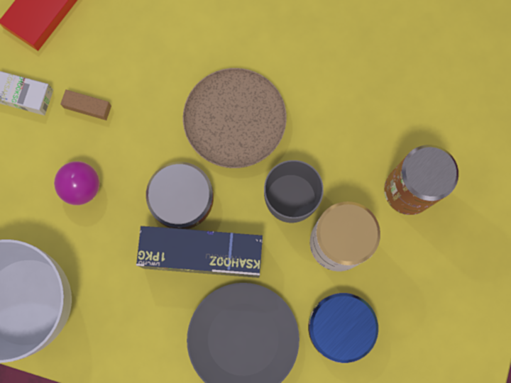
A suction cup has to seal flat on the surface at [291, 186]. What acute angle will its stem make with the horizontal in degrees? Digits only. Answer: 90
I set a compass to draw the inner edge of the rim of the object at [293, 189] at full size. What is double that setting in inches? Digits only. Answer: 2.7
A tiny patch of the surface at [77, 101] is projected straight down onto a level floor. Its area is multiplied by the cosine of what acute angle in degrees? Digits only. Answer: 0
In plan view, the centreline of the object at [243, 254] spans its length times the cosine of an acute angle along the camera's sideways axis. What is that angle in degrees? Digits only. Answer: 5
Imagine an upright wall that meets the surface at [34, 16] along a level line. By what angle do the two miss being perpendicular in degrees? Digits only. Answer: 0
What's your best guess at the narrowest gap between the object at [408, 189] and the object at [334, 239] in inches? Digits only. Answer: 1.8
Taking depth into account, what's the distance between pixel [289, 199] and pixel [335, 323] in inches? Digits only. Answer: 6.7
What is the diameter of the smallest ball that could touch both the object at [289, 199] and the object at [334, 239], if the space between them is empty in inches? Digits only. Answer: 0.4
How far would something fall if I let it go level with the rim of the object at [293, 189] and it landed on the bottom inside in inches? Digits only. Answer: 2.6
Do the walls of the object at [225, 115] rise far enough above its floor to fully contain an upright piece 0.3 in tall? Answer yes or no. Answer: yes
